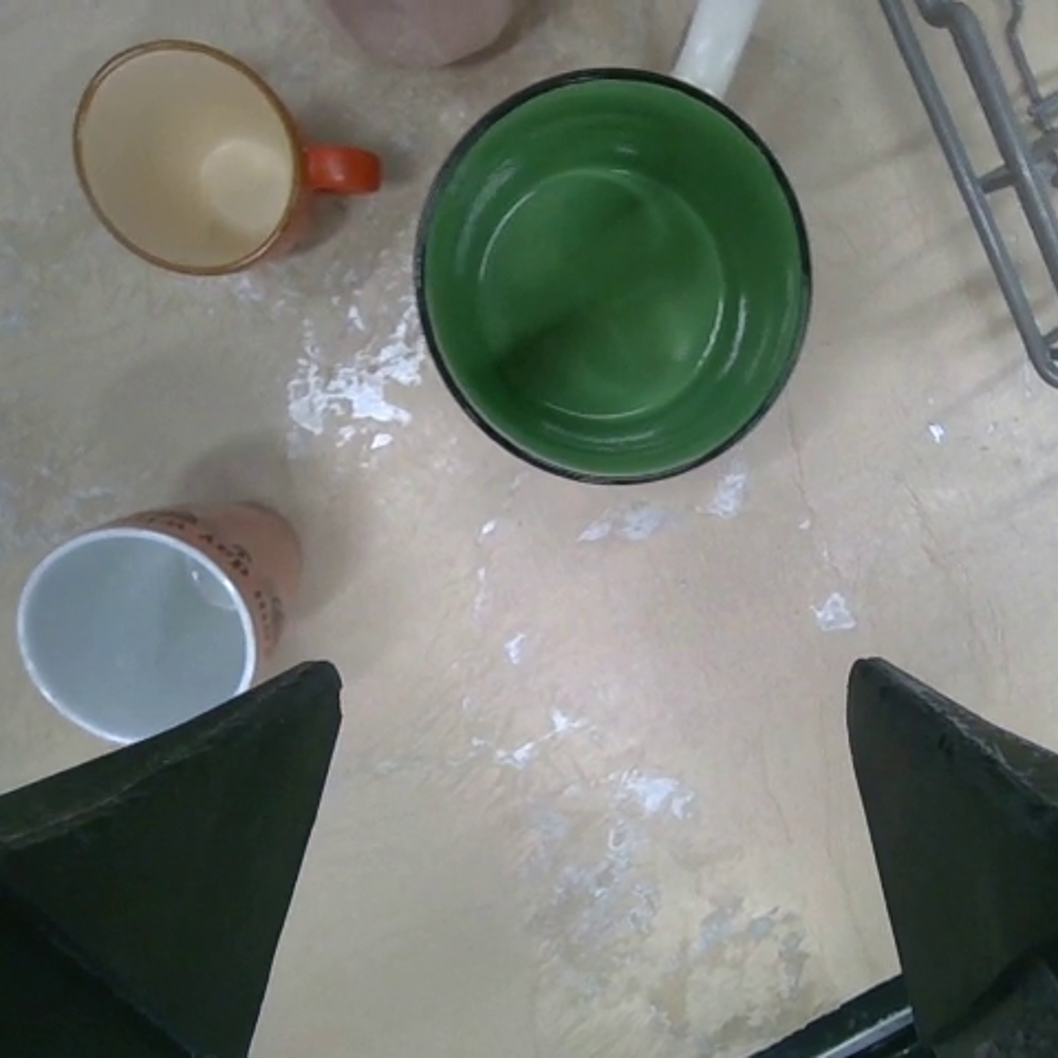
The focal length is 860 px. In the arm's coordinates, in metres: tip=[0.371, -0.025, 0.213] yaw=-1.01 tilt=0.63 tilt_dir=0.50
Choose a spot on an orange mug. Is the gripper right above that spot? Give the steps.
Orange mug: at (195, 164)
Where the gripper would land: (591, 500)
Error right in the picture ≈ -0.138 m
Error up in the picture ≈ 0.122 m
Picture right, in the arm's axes = (cos(yaw), sin(yaw)) = (cos(-1.01), sin(-1.01)) = (0.532, -0.847)
Picture up, in the arm's axes = (-sin(yaw), cos(yaw)) = (0.847, 0.532)
Move = error right · picture right + error up · picture up = -0.138 · (0.532, -0.847) + 0.122 · (0.847, 0.532) = (0.030, 0.182) m
Goal = tip + move = (0.371, -0.025) + (0.030, 0.182) = (0.401, 0.157) m
Length of the move = √(0.030² + 0.182²) = 0.184 m
Lined up (within 0.02 m)? 0.184 ≥ 0.02, so no
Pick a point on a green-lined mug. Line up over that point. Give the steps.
Green-lined mug: at (616, 247)
Where the gripper would land: (591, 500)
Error right in the picture ≈ 0.009 m
Error up in the picture ≈ 0.095 m
Picture right, in the arm's axes = (cos(yaw), sin(yaw)) = (cos(-1.01), sin(-1.01)) = (0.532, -0.847)
Picture up, in the arm's axes = (-sin(yaw), cos(yaw)) = (0.847, 0.532)
Move = error right · picture right + error up · picture up = 0.009 · (0.532, -0.847) + 0.095 · (0.847, 0.532) = (0.085, 0.043) m
Goal = tip + move = (0.371, -0.025) + (0.085, 0.043) = (0.456, 0.018) m
Length of the move = √(0.085² + 0.043²) = 0.095 m
Already lined up (within 0.02 m)? 0.095 ≥ 0.02, so no
